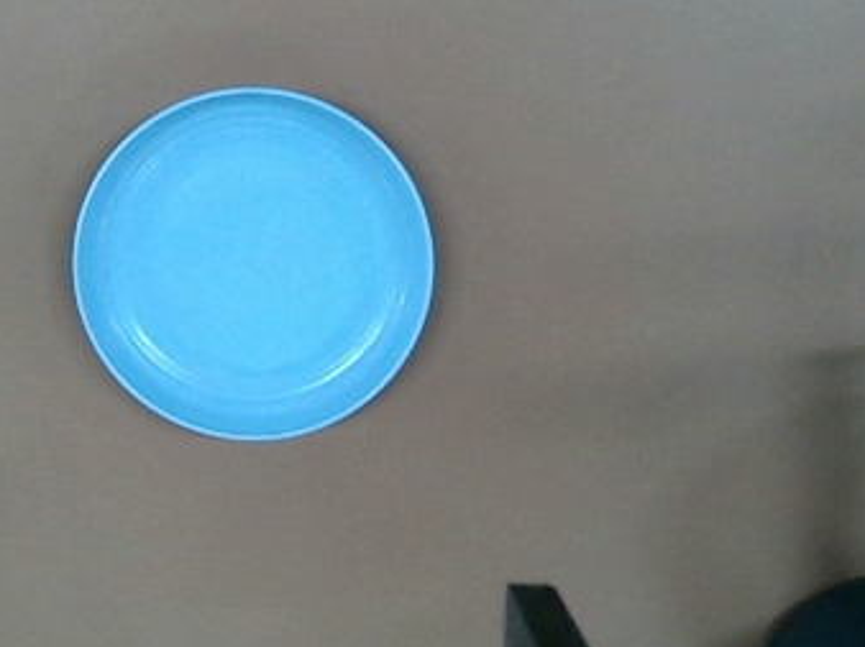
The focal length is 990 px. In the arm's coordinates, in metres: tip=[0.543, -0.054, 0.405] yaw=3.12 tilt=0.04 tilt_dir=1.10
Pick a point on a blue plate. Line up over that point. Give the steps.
Blue plate: at (254, 264)
Going straight down, the gripper lands at: (275, 243)
Offset right in the image ≈ -0.013 m
Offset up in the image ≈ -0.012 m
Image right, in the arm's axes = (cos(yaw), sin(yaw)) = (cos(3.12), sin(3.12)) = (-1.000, 0.022)
Image up, in the arm's axes = (-sin(yaw), cos(yaw)) = (-0.022, -1.000)
Move = offset right × image right + offset up × image up = -0.013 × (-1.000, 0.022) + (-0.012) × (-0.022, -1.000) = (0.013, 0.012) m
New position = tip + move = (0.543, -0.054) + (0.013, 0.012) = (0.556, -0.042) m
Distance to move = √(0.013² + 0.012²) = 0.018 m
Lined up before the move (within 0.02 m)? 0.018 < 0.02, so yes
